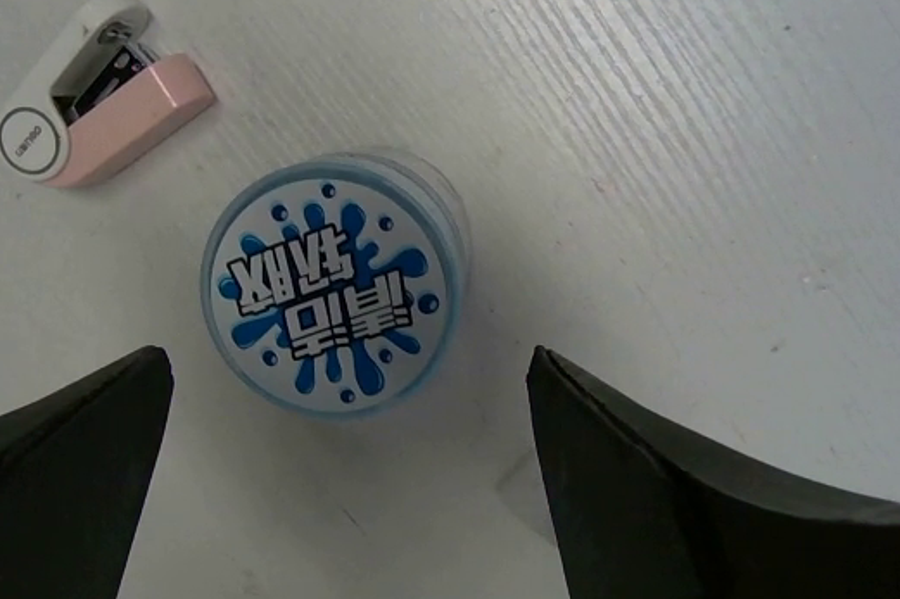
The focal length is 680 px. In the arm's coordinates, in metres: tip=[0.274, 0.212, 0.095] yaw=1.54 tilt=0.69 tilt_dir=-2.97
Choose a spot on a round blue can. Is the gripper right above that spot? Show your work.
Round blue can: pixel (335, 268)
Going straight down, the gripper lands at: (361, 343)
Offset right in the picture ≈ -0.007 m
Offset up in the picture ≈ 0.019 m
Picture right, in the arm's axes = (cos(yaw), sin(yaw)) = (cos(1.54), sin(1.54)) = (0.031, 1.000)
Picture up, in the arm's axes = (-sin(yaw), cos(yaw)) = (-1.000, 0.031)
Move = offset right · picture right + offset up · picture up = -0.007 · (0.031, 1.000) + 0.019 · (-1.000, 0.031) = (-0.019, -0.006) m
Goal = tip + move = (0.274, 0.212) + (-0.019, -0.006) = (0.255, 0.206) m
Distance to move = √((-0.019)² + (-0.006)²) = 0.01992 m
Lined up (within 0.02 m)? 0.01992 < 0.02, so yes
